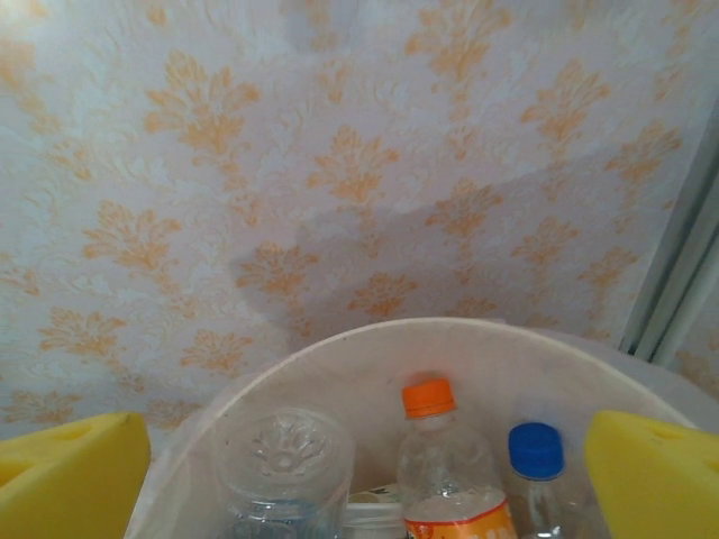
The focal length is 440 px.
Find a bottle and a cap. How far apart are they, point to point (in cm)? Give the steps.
Bottle: at (453, 499), depth ≈ 23.4 cm
Cap: at (535, 442), depth ≈ 25.2 cm
Gap across the image ≈ 5.6 cm
Depth gap = 25.2 - 23.4 = 1.8 cm
Total distance = √(gap across the image² + depth gap²) = √(5.6² + 1.8²) = 5.9 cm
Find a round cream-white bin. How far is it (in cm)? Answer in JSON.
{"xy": [512, 375], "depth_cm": 24.7}
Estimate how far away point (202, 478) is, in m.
0.22
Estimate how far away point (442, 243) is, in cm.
33.6
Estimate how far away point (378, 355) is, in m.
0.26
